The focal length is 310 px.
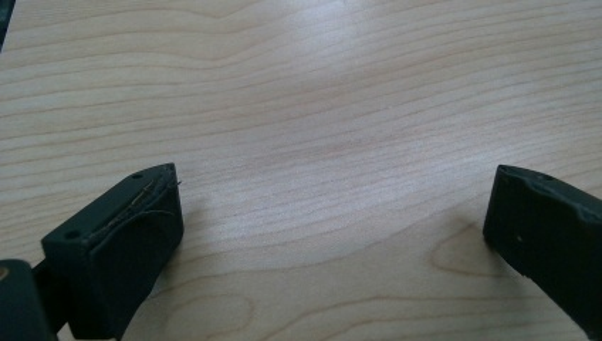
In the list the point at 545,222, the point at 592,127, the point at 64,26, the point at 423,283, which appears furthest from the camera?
the point at 64,26

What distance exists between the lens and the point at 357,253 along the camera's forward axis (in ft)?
0.30

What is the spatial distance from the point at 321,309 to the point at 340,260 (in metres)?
0.01

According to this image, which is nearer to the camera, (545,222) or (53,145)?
(545,222)

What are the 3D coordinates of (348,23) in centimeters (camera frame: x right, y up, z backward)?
(2.1, 6.3, -13.2)

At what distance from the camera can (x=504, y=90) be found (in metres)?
0.12

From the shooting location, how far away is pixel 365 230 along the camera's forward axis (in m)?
0.10

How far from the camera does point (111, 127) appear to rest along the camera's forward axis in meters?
0.11

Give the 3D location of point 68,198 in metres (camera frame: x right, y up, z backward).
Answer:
(-0.076, -0.009, -0.100)

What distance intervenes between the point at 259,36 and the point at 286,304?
104mm

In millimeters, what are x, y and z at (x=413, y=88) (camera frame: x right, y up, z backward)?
(44, 31, -117)

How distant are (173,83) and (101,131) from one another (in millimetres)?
31

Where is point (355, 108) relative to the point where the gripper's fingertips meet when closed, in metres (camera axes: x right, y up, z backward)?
(0.010, 0.029, -0.001)

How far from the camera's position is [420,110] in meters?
0.11

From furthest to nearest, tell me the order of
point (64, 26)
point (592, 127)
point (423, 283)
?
point (64, 26) → point (592, 127) → point (423, 283)

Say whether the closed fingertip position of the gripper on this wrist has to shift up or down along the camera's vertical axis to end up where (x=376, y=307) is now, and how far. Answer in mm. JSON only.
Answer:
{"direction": "down", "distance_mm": 32}

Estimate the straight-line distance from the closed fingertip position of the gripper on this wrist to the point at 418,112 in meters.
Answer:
0.04

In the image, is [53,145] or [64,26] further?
[64,26]

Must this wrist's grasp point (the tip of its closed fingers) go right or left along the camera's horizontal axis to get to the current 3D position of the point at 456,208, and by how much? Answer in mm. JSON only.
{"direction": "right", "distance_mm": 39}

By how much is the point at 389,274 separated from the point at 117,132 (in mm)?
104

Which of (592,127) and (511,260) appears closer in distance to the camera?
(511,260)

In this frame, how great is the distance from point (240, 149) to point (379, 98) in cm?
5.5

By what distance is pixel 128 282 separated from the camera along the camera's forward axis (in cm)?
6.3

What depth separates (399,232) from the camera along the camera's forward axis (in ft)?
0.31

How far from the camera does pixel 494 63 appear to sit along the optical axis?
122mm

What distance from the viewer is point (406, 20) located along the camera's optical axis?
13.3 cm
